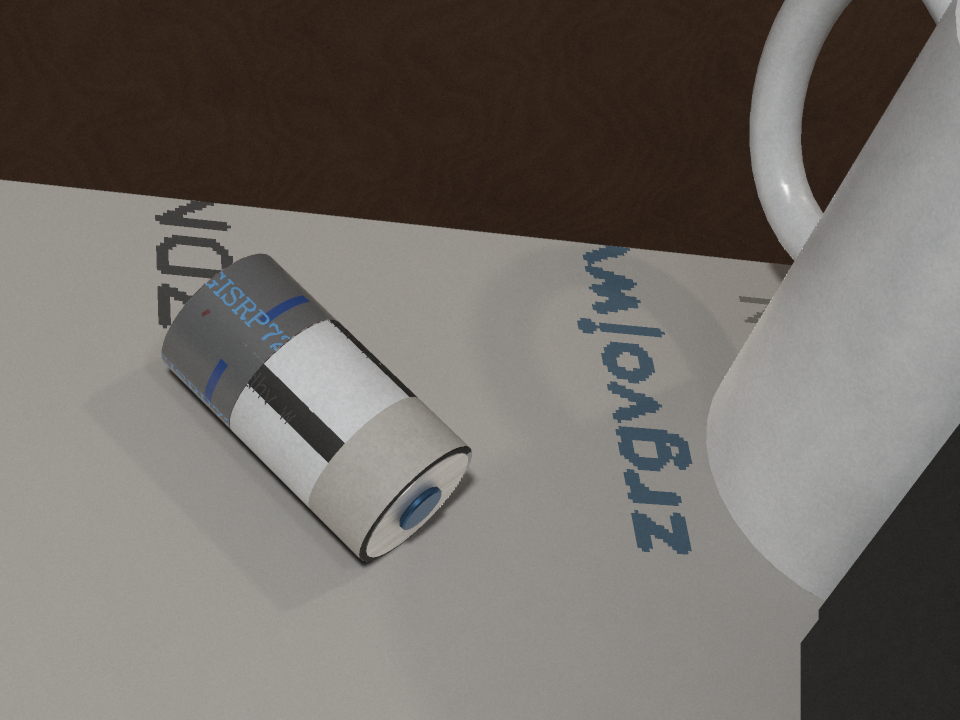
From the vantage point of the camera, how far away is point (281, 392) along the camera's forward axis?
356 mm

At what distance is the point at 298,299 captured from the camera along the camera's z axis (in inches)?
14.39

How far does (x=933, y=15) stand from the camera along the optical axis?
0.365 metres

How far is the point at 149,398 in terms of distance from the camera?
0.376 metres

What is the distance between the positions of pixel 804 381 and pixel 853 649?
0.152 feet

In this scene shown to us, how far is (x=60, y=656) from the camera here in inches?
13.38

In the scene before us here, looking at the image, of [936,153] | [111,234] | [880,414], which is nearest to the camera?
[936,153]

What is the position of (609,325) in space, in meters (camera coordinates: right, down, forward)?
(0.025, -0.007, 0.418)

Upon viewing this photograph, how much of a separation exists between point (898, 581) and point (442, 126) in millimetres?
412

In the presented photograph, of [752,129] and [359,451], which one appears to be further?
[752,129]

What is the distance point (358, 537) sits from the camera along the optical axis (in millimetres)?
354

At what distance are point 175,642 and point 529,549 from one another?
6.7cm

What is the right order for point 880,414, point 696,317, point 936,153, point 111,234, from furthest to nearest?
point 696,317 → point 111,234 → point 880,414 → point 936,153

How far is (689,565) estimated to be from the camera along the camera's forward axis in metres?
0.387

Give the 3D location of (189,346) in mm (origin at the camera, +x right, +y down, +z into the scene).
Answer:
(-49, -2, 363)

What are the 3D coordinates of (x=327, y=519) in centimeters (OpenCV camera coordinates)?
(-2.5, 2.6, 35.8)

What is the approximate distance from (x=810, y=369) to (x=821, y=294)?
0.044 ft

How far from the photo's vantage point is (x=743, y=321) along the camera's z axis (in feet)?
1.407

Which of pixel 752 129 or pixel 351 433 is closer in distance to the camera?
pixel 351 433

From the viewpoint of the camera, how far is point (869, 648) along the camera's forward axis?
35.0 centimetres

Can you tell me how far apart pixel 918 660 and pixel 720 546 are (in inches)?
2.67

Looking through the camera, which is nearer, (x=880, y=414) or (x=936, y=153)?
(x=936, y=153)

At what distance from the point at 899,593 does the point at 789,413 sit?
4.4 cm
